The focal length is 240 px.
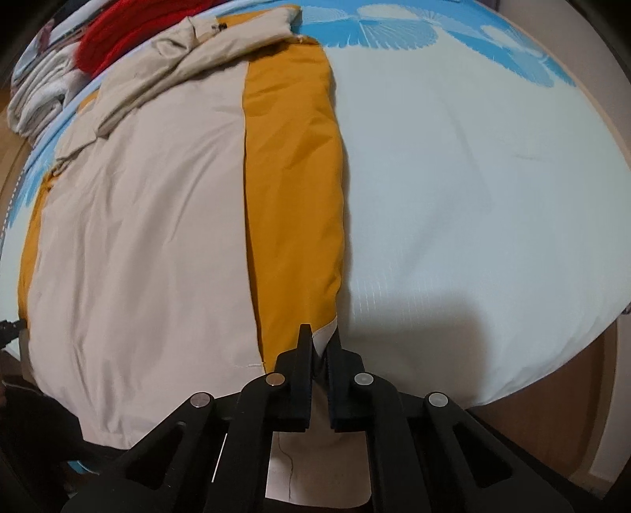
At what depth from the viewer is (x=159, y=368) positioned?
12.6 cm

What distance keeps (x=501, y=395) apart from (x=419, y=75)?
29.9cm

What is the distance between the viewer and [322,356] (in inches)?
4.28

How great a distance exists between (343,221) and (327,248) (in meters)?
0.028

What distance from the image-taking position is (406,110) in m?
0.170

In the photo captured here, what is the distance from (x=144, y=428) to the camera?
0.392ft

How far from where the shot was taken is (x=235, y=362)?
12.3 cm

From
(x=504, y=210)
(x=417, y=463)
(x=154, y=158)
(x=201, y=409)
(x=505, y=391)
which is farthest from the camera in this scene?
(x=154, y=158)

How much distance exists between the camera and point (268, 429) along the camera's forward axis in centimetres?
6.3

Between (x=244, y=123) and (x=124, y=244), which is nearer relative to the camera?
(x=124, y=244)

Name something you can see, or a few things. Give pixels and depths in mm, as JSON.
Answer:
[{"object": "mustard panel", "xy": [292, 190], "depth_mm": 145}, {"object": "garment", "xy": [138, 236], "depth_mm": 149}]

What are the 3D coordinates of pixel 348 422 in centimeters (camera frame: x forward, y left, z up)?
(6.8, -1.0, -5.0)

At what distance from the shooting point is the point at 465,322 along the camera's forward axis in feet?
0.410

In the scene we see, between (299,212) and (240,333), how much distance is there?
77 mm

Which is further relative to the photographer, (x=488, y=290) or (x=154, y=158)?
(x=154, y=158)

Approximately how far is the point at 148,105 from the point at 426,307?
1.273 feet

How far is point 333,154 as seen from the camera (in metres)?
0.147

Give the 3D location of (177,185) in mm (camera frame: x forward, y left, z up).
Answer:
(157, 106, 63)
